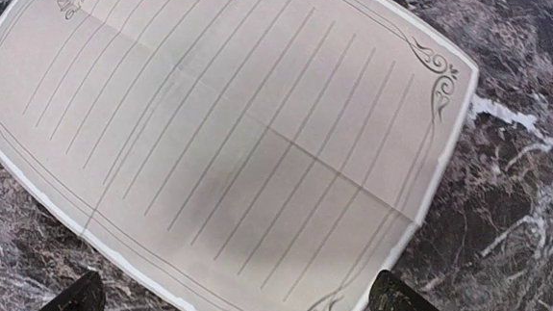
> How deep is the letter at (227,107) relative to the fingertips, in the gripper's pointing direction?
around 7.4 centimeters
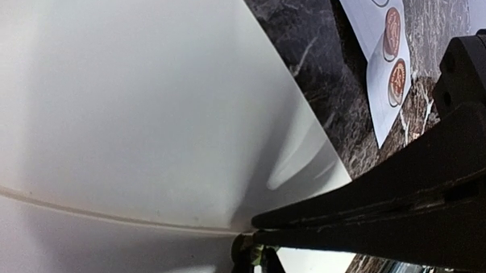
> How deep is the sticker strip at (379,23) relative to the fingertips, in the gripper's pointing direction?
around 7.4 centimeters
